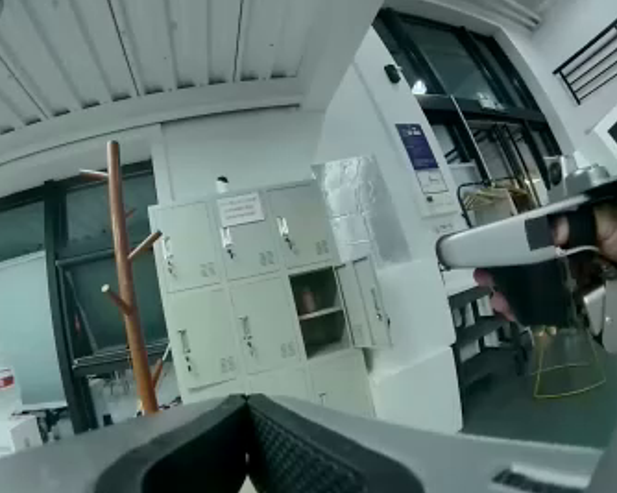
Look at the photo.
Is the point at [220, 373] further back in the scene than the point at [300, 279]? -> no
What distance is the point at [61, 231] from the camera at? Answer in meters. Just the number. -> 1.69
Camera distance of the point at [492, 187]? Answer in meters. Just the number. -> 2.52
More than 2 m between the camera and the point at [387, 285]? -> no
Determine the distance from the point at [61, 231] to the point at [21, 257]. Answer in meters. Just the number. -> 0.43
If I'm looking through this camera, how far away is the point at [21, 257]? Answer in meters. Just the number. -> 1.49
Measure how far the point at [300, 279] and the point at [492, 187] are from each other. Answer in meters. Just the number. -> 2.18
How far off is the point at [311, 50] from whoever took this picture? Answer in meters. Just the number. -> 1.79
